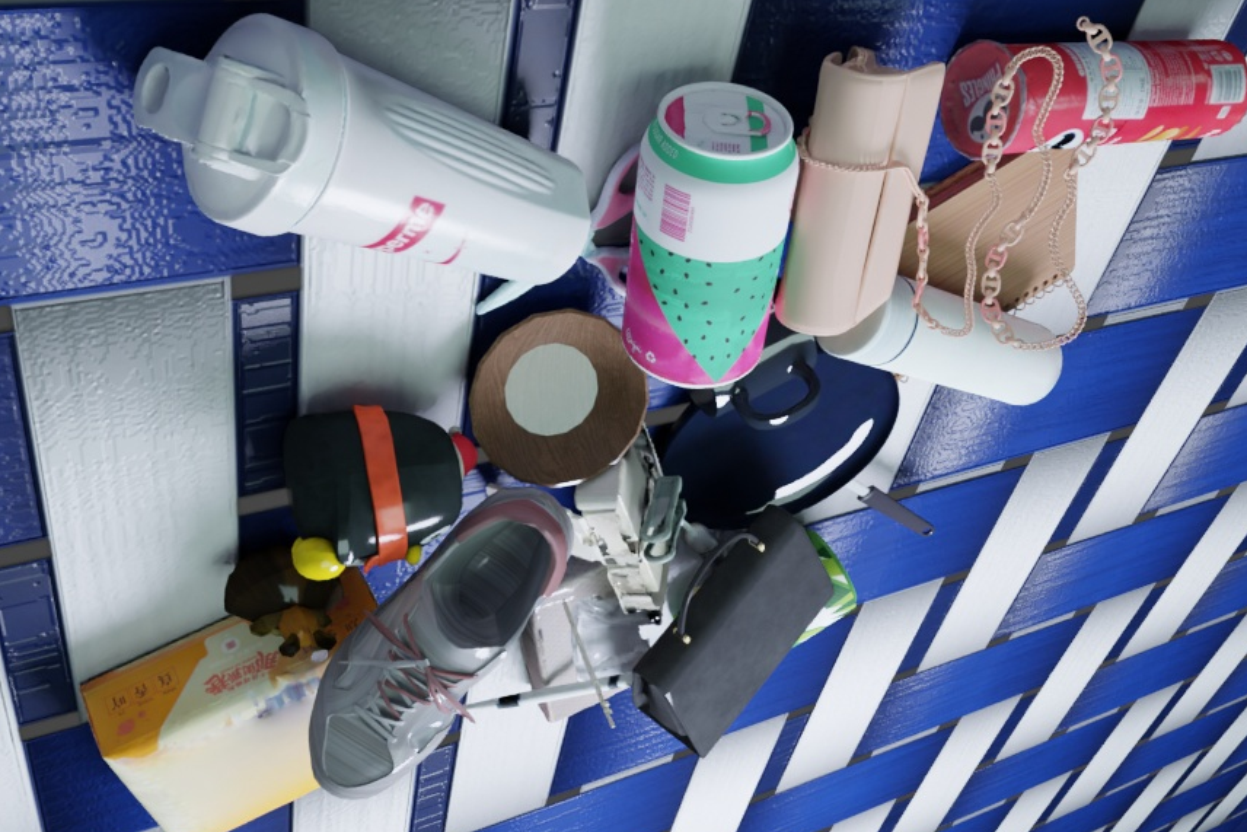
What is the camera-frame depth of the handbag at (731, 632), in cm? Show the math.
Edge pixels: (807, 529), (656, 723)
Physical size parallel to the image plane ≈ 18.6 cm
Size in pixels = √((807 − 656)² + (723 − 529)²) = 246 px
Focal length ≈ 1340 px
Distance = focal length × physical size / size in pixels = 1340 × 18.6 / 246 = 101.3 cm
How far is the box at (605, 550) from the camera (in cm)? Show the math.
Edge pixels: (645, 429), (551, 703)
Physical size parallel to the image plane ≈ 20.0 cm
Size in pixels = √((645 − 551)² + (703 − 429)²) = 290 px
Distance = focal length × physical size / size in pixels = 1340 × 20.0 / 290 = 92.4 cm
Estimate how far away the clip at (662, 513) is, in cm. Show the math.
Edge pixels: (673, 476), (652, 561)
Physical size parallel to the image plane ≈ 6.1 cm
Size in pixels = √((673 − 652)² + (561 − 476)²) = 88 px
Distance = focal length × physical size / size in pixels = 1340 × 6.1 / 88 = 92.9 cm
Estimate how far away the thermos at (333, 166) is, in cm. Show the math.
Edge pixels: (143, 60), (566, 270)
Physical size parallel to the image plane ≈ 23.0 cm
Size in pixels = √((566 − 143)² + (270 − 60)²) = 472 px
Distance = focal length × physical size / size in pixels = 1340 × 23.0 / 472 = 65.3 cm
